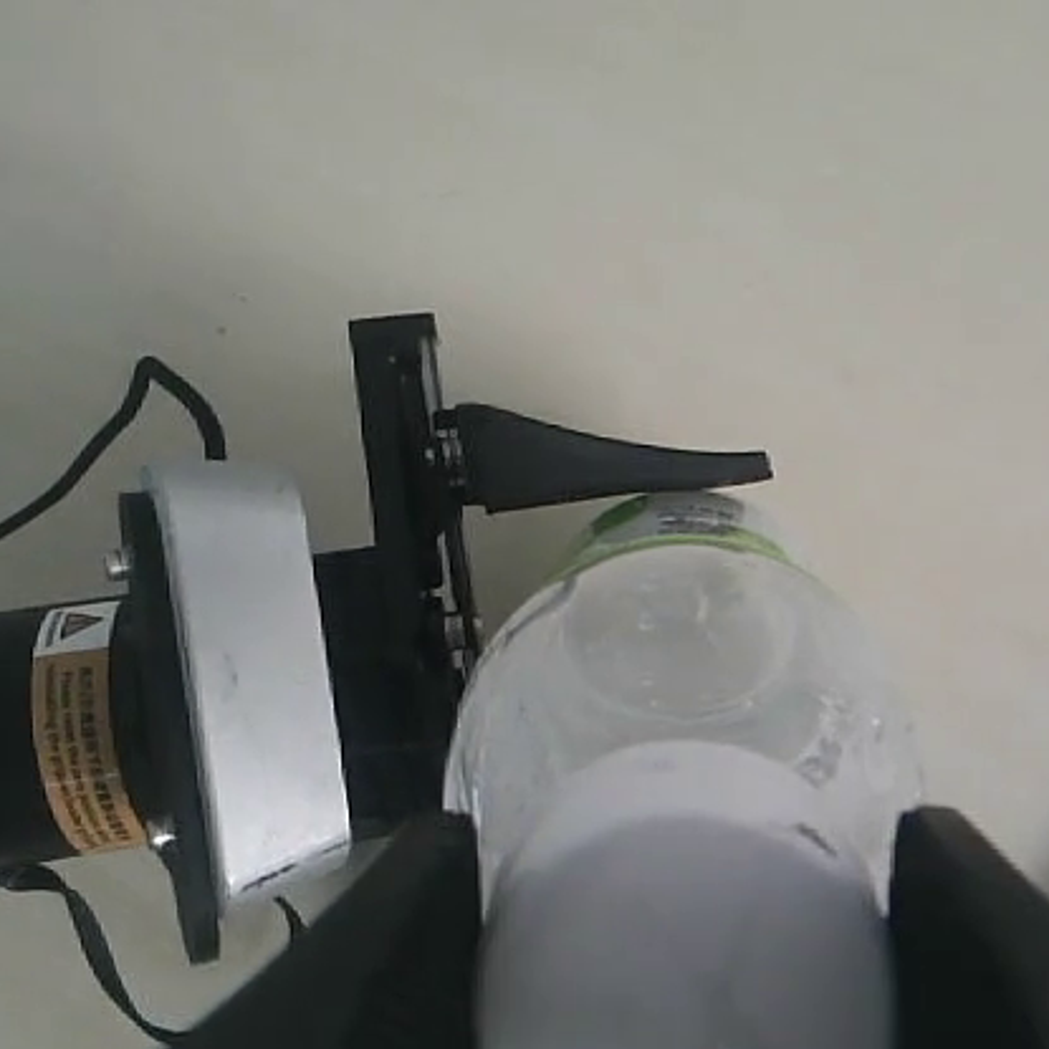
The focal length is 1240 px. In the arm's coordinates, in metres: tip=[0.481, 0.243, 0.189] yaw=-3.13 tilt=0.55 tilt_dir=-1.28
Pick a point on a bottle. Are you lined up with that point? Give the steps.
Bottle: pixel (709, 1030)
Spot straight below the gripper: (796, 828)
Error right in the image: about 0.005 m (as if seen from straight overhead; perspective puts the point's pixel left of the landing spot)
Error up in the image: about -0.006 m
Image right, in the arm's axes = (cos(yaw), sin(yaw)) = (cos(-3.13), sin(-3.13)) = (-1.000, -0.012)
Image up, in the arm's axes = (-sin(yaw), cos(yaw)) = (0.012, -1.000)
Move = error right * image right + error up * image up = 0.005 * (-1.000, -0.012) + (-0.006) * (0.012, -1.000) = (-0.005, 0.006) m
New position = tip + move = (0.481, 0.243) + (-0.005, 0.006) = (0.476, 0.249) m
Length of the move = sqrt((-0.005)^2 + 0.006^2) = 0.008 m
Lined up (within 0.02 m)? 0.008 < 0.02, so yes
